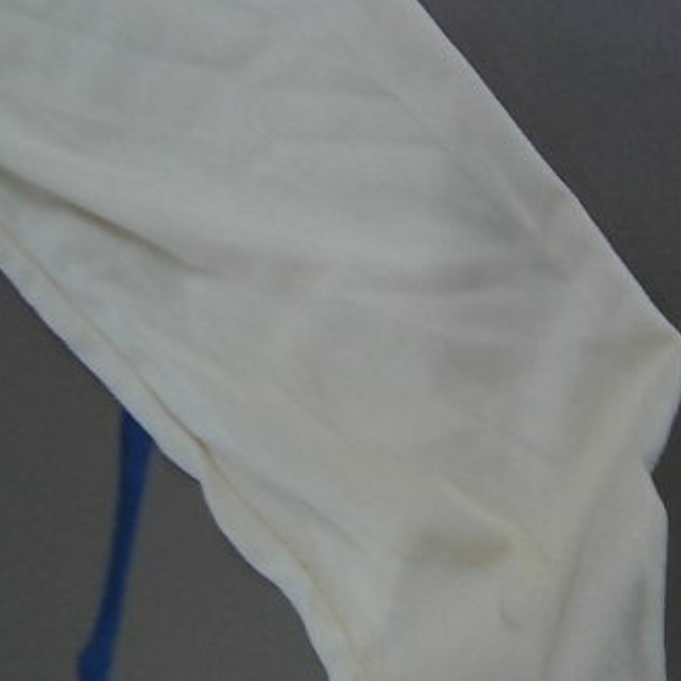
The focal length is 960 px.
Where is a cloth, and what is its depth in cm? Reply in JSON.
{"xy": [119, 30], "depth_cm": 27.0}
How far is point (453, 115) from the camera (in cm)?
25.1
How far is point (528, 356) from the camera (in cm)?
24.4
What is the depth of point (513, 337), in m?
0.245
